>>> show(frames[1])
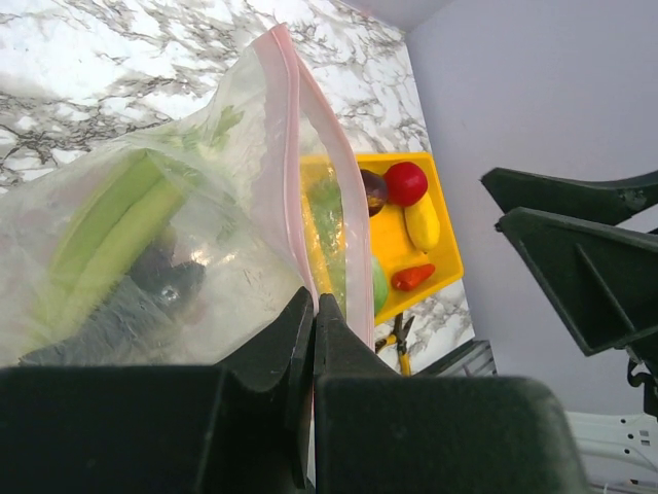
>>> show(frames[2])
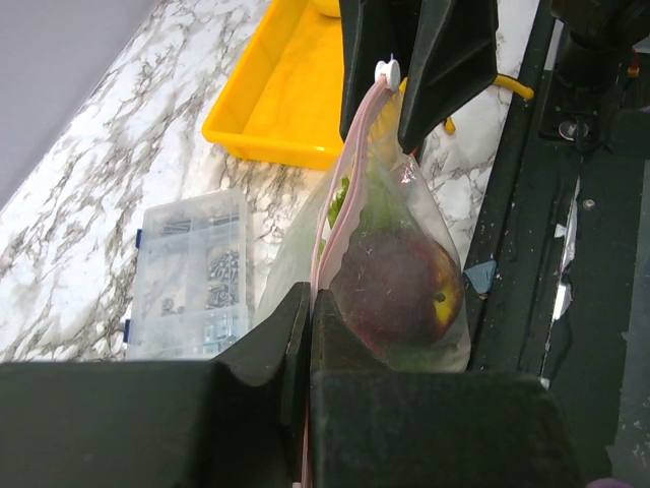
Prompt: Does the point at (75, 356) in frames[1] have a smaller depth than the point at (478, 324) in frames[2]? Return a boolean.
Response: True

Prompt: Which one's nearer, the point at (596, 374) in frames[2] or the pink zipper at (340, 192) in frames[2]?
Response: The pink zipper at (340, 192) in frames[2]

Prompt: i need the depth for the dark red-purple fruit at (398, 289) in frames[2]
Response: 190 mm

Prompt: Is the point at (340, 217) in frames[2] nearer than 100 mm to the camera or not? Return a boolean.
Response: False

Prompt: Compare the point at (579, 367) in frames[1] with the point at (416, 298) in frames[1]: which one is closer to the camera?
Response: The point at (416, 298) in frames[1]

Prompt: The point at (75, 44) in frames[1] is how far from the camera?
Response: 406 mm

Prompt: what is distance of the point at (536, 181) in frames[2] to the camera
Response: 450 mm

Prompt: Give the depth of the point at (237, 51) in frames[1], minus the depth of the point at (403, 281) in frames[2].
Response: 364 mm

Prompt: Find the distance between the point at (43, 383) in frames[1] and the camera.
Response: 32 mm

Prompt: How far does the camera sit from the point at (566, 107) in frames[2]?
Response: 474 mm

